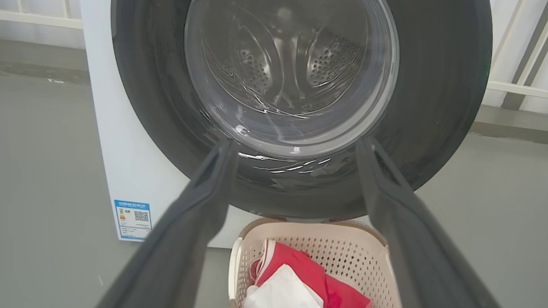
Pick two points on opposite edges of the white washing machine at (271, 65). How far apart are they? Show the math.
Real size ≈ 56.7 cm
Edges: (89, 65), (487, 65)
Apparent size = 487 - 89 = 398 px
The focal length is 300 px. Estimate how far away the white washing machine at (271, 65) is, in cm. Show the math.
Distance = focal length * real size / apparent size = 300 * 56.7 / 398 = 42.7 cm
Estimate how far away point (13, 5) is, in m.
1.259
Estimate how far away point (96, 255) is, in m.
0.625
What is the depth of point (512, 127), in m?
1.514
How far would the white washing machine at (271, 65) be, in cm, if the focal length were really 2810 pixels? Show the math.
Distance = focal length * real size / apparent size = 2810 * 56.7 / 398 = 400.3 cm
